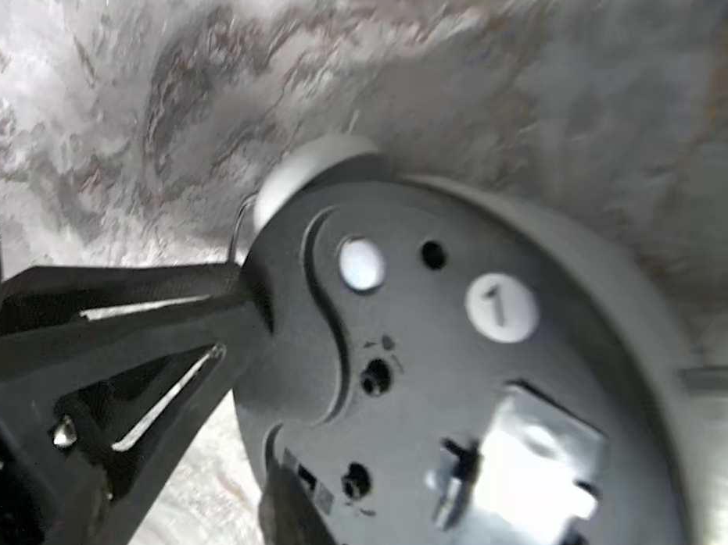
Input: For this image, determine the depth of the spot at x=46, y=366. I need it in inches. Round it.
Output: Approx. 5in
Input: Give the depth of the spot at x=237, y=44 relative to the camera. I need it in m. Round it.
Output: Approx. 0.23m
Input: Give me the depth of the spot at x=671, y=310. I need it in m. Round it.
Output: Approx. 0.16m
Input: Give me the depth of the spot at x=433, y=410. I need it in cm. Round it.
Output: Approx. 14cm
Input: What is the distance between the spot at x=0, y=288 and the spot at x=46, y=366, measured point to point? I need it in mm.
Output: Approx. 48mm
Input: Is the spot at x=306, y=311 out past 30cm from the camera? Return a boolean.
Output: False
